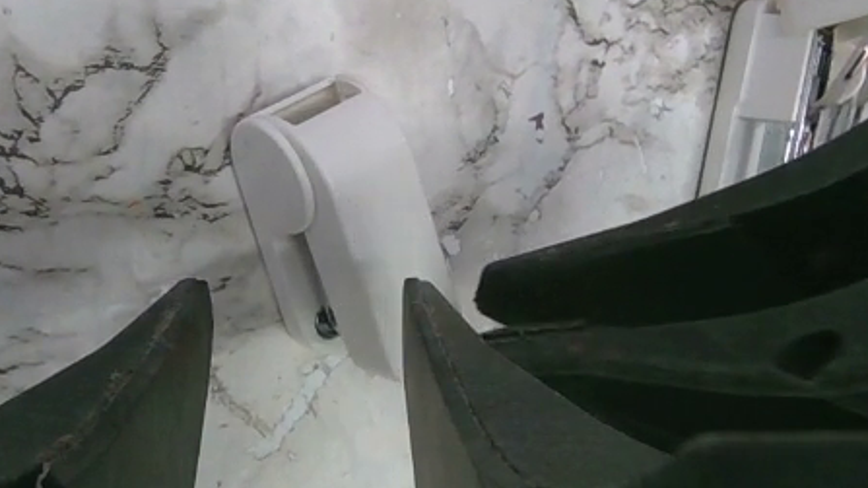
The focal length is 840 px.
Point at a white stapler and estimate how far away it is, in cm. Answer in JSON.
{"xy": [329, 181], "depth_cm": 16.1}
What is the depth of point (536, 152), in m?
0.247
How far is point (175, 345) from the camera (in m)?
0.111
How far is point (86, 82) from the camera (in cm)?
15.9
